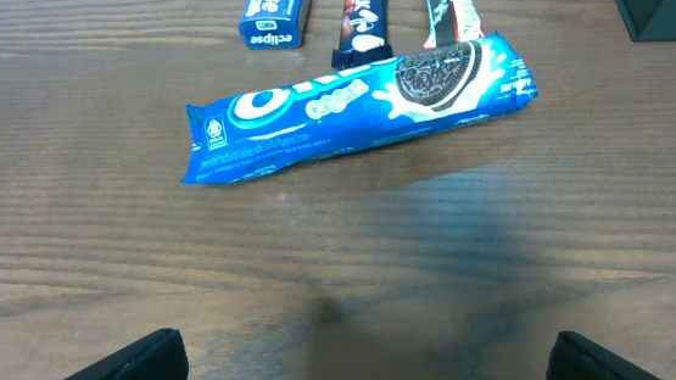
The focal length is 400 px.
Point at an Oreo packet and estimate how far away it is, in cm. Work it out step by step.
Pixel: (361, 107)
Edges: (191, 148), (528, 69)
Span in pixels = √((528 − 191)² + (148 − 69)²) = 346 px
Real span ≈ 17.2 cm
Distance = focal length × real span ÷ span in pixels = 400 × 17.2 ÷ 346 = 19.9 cm
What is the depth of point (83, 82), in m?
0.270
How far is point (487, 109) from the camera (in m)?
0.204
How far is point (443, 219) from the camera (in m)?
0.201
